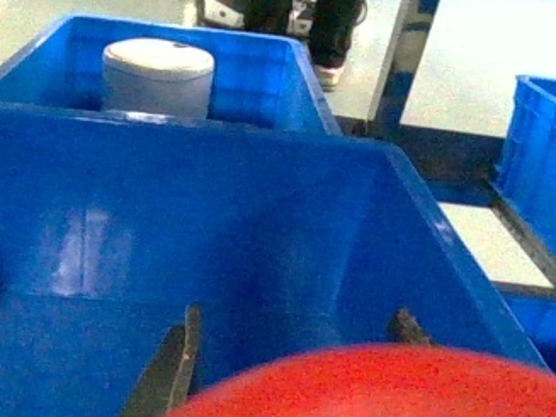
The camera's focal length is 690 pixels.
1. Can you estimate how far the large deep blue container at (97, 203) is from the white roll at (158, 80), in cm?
31.0 cm.
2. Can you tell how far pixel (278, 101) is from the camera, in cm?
97.9 cm.
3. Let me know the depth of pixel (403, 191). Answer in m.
0.500 m.
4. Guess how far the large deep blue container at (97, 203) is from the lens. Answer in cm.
55.2 cm.
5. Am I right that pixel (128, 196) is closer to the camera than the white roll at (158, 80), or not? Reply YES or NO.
YES.
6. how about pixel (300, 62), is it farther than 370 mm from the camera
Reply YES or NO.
YES.
